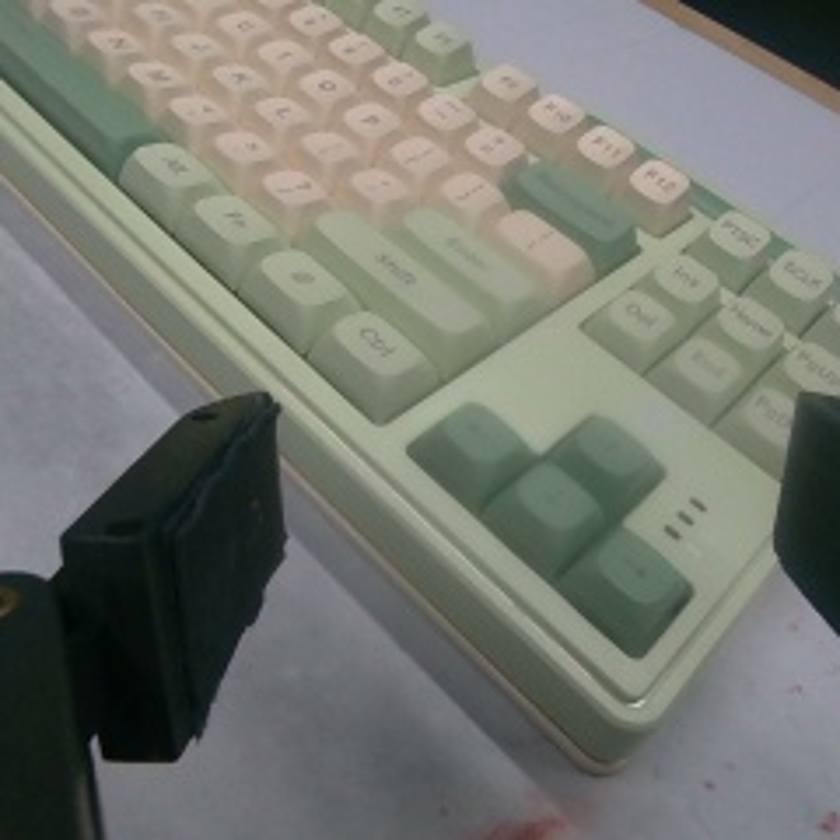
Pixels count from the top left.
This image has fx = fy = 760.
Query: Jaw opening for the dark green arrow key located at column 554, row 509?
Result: 0.6 in
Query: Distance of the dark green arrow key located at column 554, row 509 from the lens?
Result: 5.4 in
